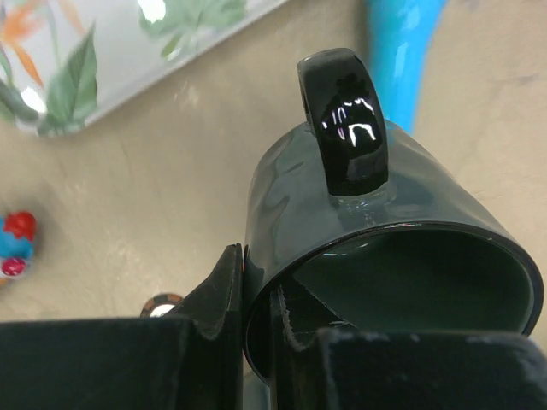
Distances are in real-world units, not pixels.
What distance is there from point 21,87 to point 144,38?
0.280 feet

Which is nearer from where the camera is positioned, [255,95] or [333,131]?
[333,131]

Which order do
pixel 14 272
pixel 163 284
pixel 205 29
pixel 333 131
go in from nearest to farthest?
pixel 333 131, pixel 14 272, pixel 205 29, pixel 163 284

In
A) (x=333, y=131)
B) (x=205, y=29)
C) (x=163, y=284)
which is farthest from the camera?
(x=163, y=284)

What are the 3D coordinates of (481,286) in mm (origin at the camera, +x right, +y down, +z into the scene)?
(76, 30, 137)

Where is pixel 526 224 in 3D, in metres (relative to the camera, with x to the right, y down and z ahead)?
(0.200, 0.015, 0.298)

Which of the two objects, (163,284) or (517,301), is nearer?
(517,301)

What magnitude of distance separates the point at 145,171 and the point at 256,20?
127mm

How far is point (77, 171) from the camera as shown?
246 millimetres

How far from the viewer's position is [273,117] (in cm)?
26.0

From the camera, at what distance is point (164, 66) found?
24.1 cm

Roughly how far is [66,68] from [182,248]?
0.14 meters

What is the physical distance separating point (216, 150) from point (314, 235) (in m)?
0.17

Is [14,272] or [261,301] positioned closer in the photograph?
[261,301]

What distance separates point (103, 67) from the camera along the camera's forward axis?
0.24 meters

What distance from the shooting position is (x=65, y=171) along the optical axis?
0.804ft

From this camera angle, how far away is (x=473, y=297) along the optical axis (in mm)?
138

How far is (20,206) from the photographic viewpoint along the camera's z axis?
24.4 cm

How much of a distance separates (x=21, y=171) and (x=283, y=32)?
0.20 metres

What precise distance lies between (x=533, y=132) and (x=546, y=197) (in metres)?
0.05

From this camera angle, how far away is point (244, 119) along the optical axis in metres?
0.26

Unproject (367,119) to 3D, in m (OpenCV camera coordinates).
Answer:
(0.024, -0.023, 0.099)

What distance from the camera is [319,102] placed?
9.9 centimetres
